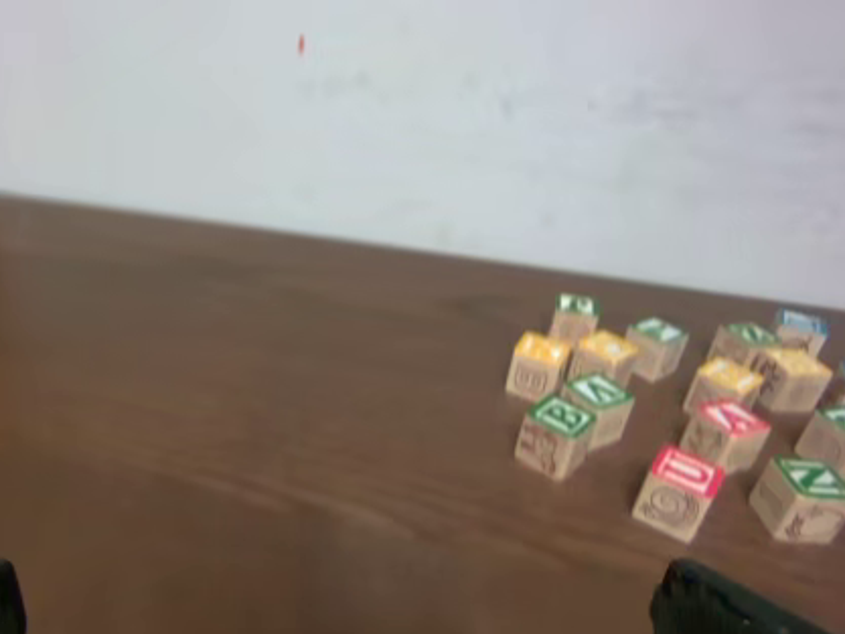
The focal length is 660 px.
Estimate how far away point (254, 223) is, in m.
0.65
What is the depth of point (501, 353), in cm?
46.8
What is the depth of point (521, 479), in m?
0.36
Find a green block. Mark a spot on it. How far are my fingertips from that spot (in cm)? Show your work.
Where the fingertips would meet: pixel (326, 598), depth ≈ 9.5 cm
Green block: pixel (556, 414), depth ≈ 35.8 cm
Forward = object depth - fingertip depth = 35.8 - 9.5 = 26.3 cm
Right of the fingertips ≈ 12.2 cm
Down from the fingertips ≈ -0.7 cm
Straight-line distance = √(forward² + right² + down²) = √(26.3² + 12.2² + (-0.7)²) = 29.0 cm
